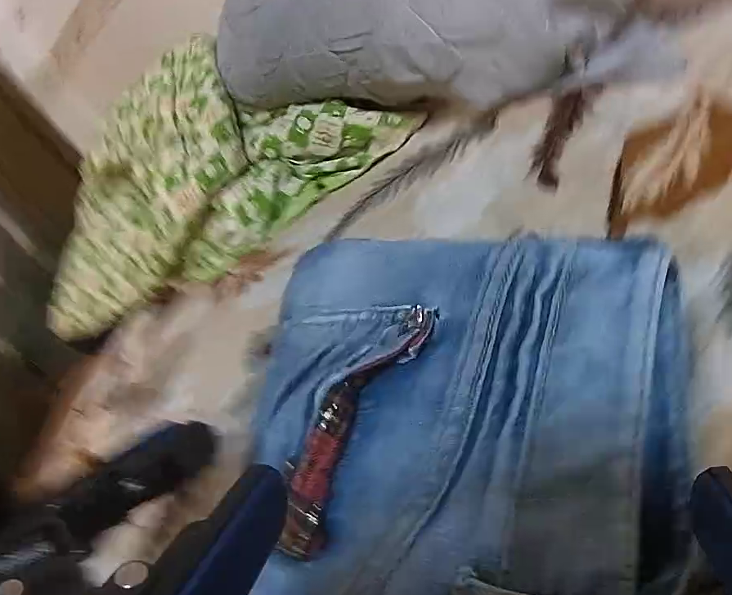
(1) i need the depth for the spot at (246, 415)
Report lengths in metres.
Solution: 0.397 metres.
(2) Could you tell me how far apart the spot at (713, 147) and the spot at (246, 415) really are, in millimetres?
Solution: Just about 400 millimetres.
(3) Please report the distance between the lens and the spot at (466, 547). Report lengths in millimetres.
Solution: Estimated at 146 millimetres.
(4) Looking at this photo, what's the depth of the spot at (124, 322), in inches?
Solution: The camera is 30.0 inches from the spot at (124, 322).
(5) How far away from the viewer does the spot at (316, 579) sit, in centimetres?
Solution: 17.3 centimetres.
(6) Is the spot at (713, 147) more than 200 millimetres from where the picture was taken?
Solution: Yes.
